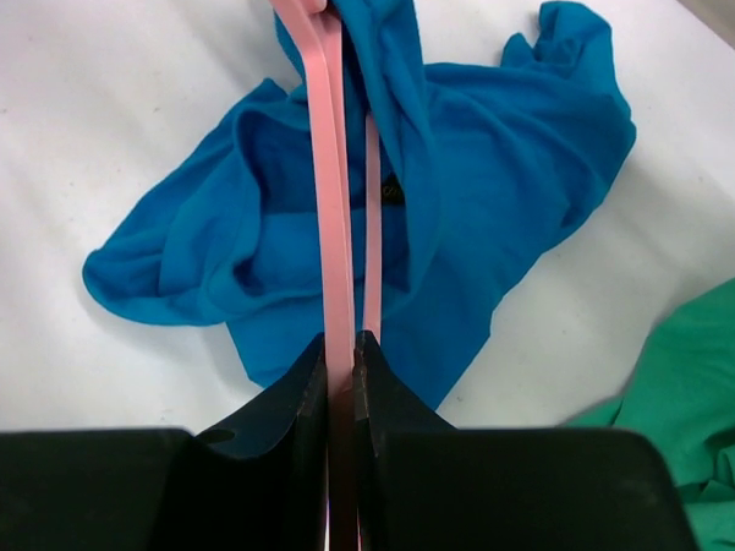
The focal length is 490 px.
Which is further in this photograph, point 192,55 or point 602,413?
point 192,55

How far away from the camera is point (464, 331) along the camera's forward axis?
29.1 cm

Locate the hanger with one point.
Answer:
[332,168]

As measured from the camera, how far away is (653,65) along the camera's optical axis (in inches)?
17.71

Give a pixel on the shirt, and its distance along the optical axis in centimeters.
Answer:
(495, 192), 31.6 centimeters

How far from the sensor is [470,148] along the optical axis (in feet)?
1.056

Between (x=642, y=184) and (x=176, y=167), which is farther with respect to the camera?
(x=642, y=184)

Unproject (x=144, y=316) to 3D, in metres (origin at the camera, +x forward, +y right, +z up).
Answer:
(0.260, -0.121, -0.022)

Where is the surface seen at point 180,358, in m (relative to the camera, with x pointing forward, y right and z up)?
(0.275, -0.108, -0.047)

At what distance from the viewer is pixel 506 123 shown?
1.113ft

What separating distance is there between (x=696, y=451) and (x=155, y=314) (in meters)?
0.332

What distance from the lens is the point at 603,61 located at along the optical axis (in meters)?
0.391

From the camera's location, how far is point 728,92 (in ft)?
1.501

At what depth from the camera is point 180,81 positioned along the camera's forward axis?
0.345 metres

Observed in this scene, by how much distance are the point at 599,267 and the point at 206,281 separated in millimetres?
275

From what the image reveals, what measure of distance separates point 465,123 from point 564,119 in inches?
3.18

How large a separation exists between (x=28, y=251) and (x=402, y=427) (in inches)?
11.59

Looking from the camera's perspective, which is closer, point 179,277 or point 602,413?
point 179,277

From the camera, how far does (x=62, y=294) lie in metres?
0.276
